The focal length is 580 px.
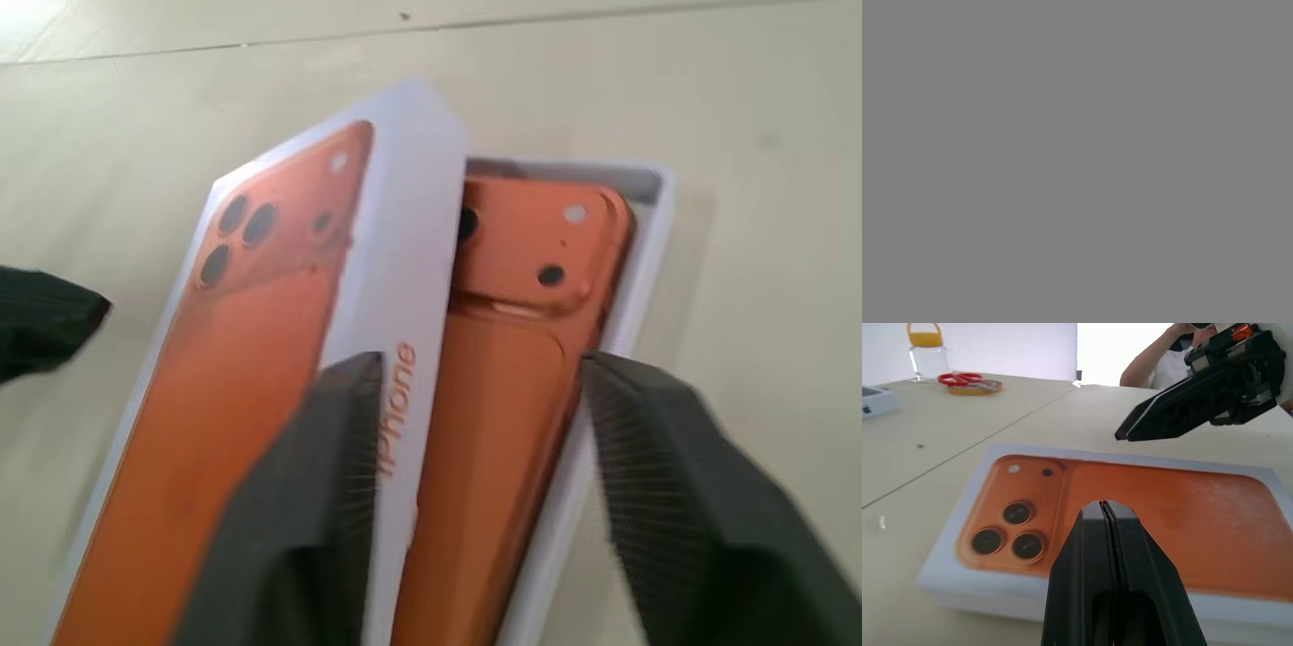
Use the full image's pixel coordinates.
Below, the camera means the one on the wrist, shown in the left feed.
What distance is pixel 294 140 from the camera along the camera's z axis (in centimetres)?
17.6

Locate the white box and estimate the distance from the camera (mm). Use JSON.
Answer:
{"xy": [637, 283], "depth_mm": 156}

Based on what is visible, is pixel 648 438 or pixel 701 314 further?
pixel 701 314

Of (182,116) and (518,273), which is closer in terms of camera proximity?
(518,273)

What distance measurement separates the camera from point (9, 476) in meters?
0.219

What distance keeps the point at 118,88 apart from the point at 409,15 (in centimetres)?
20.8

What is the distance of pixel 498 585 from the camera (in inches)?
4.66

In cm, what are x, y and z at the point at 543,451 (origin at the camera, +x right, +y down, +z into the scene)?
(2.5, 2.9, 12.9)

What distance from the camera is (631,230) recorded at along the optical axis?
15.5 centimetres

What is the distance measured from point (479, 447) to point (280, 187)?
0.309ft

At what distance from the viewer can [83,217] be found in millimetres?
298

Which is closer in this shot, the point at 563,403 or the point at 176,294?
the point at 563,403

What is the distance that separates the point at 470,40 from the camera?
24.9cm

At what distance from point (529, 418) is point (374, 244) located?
0.055 metres

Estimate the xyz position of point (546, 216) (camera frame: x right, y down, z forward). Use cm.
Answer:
(3.1, -2.9, 15.7)

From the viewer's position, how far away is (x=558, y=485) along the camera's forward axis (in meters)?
0.131

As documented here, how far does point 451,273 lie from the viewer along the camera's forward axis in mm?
151

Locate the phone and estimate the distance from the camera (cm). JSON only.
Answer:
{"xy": [498, 391], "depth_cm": 13.9}

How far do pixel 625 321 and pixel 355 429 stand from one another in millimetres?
100
